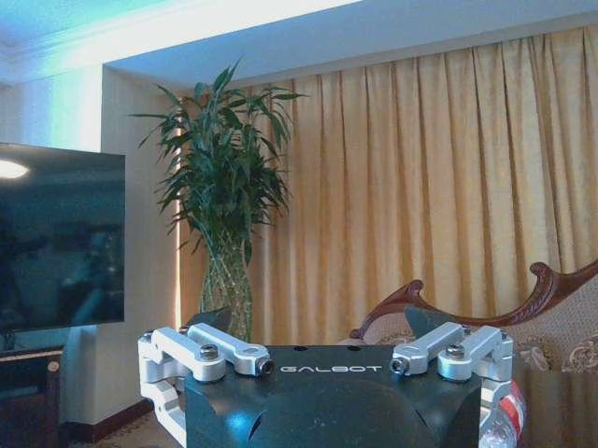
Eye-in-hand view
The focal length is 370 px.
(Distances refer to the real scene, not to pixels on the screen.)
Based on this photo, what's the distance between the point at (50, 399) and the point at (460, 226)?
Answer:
2.40 metres.
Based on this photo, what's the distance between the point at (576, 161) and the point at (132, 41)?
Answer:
2.78 metres.
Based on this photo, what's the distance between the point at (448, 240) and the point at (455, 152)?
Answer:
0.57 metres.
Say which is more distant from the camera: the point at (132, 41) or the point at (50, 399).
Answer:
The point at (132, 41).
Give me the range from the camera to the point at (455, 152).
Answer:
2.34 metres.
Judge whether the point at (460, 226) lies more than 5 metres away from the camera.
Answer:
No.
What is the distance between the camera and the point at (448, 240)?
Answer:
2.30 metres.
